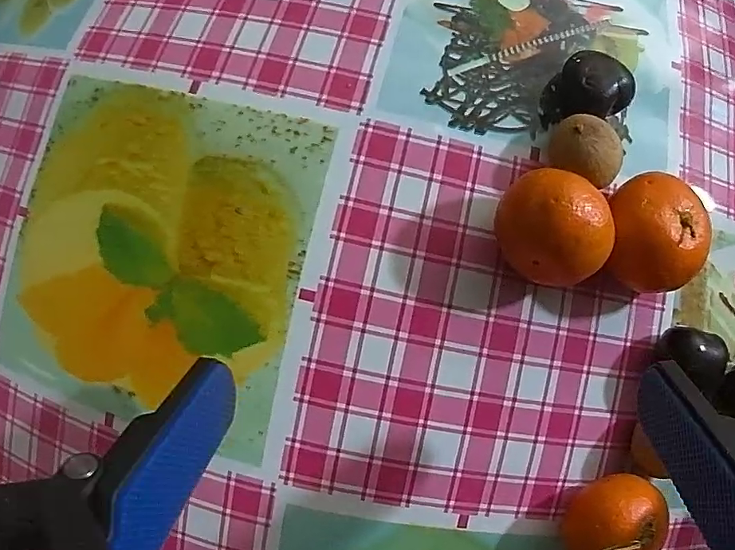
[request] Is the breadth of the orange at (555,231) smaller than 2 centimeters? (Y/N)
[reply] N
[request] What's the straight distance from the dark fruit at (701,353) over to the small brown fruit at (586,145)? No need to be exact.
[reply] roughly 8 centimeters
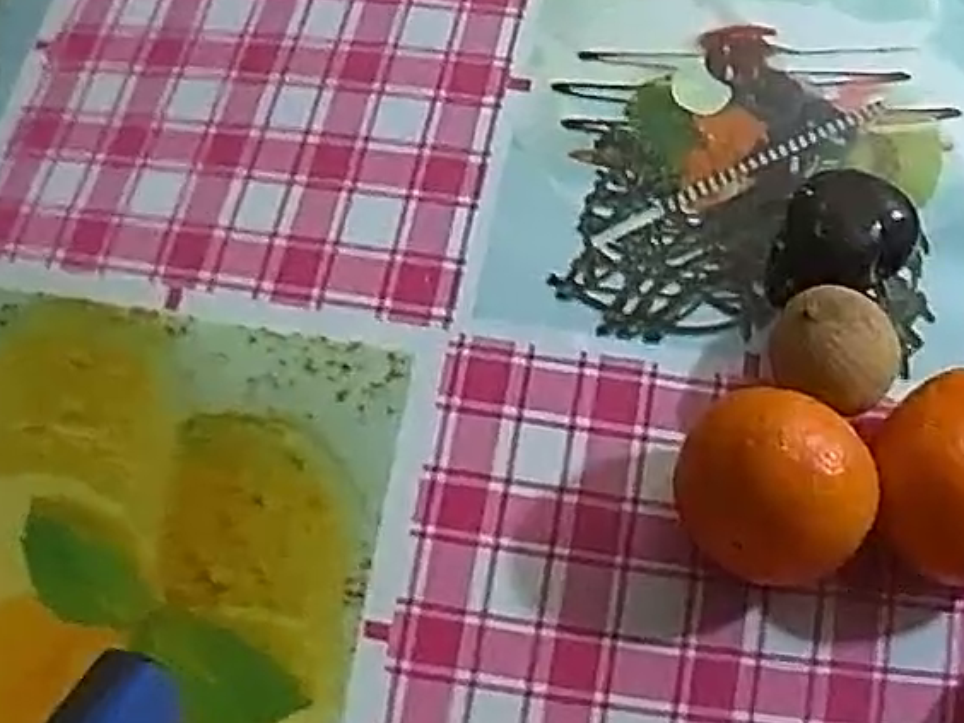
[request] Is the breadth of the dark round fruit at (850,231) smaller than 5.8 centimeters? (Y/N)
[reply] Y
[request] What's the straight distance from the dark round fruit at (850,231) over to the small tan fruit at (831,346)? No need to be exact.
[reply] roughly 3 centimeters
